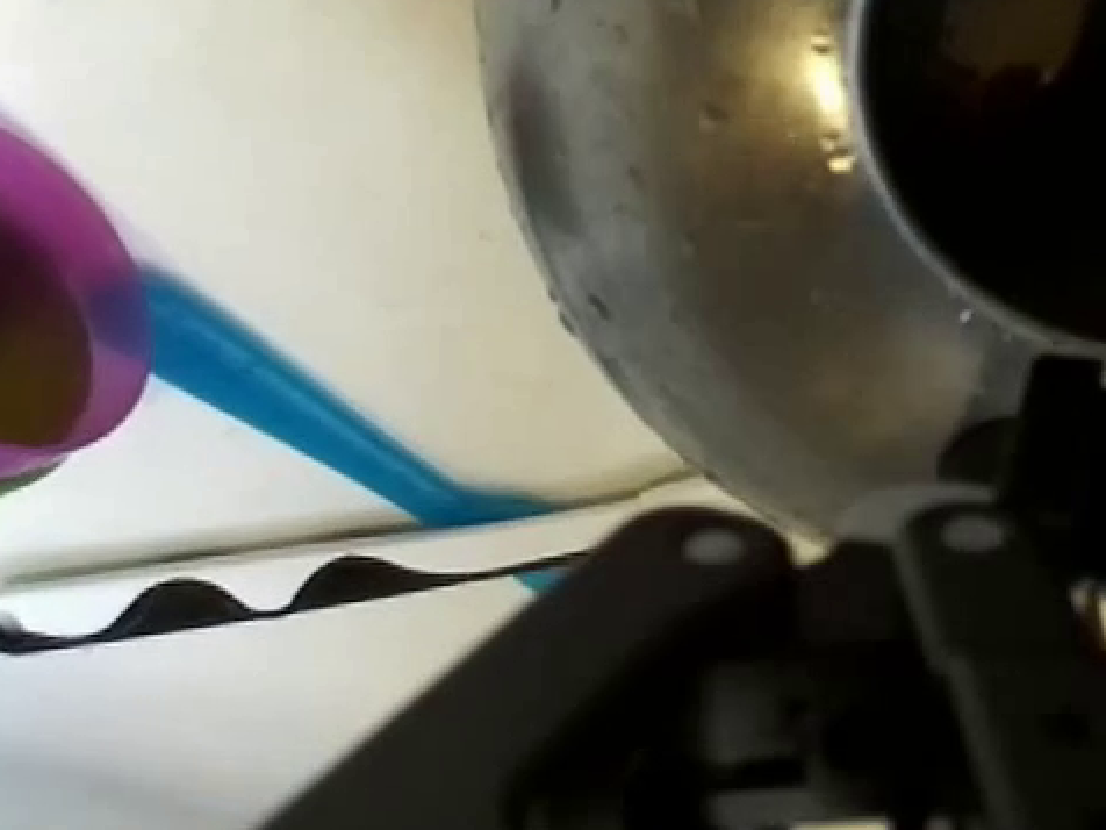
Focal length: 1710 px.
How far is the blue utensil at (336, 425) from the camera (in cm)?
39.1
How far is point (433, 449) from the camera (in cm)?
39.9
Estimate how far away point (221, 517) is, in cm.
40.3
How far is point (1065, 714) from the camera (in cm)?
9.8
